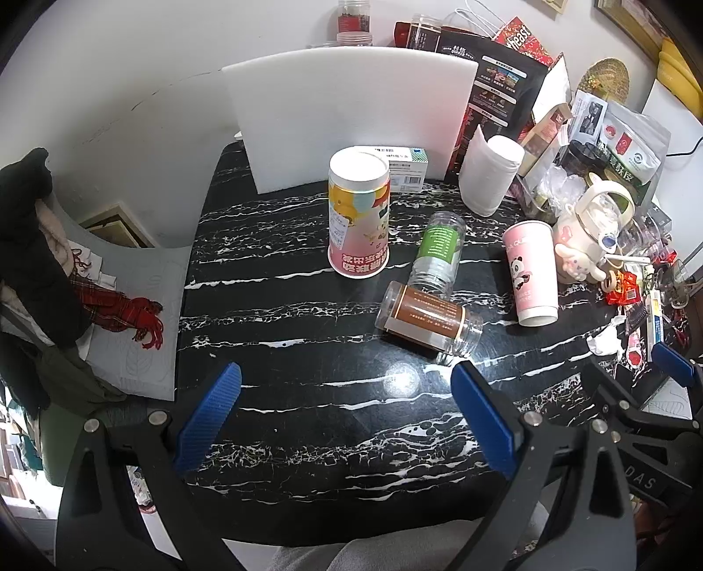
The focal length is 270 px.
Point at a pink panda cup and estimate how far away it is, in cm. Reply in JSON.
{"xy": [530, 272], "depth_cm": 30.8}
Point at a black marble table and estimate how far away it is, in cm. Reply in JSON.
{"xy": [308, 395], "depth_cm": 30.6}
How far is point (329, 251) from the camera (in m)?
0.382
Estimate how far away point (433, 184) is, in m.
0.471
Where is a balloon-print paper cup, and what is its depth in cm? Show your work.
Pixel: (358, 220)
Endpoints: (329, 213), (389, 213)
Size in pixels = 389 - 329 = 60 px
Real size ≈ 6.8 cm
Depth = focal length · real size / size in pixels = 270 · 6.8 / 60 = 30.6 cm
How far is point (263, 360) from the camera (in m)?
0.328
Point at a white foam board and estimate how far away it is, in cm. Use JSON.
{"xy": [347, 114], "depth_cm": 35.7}
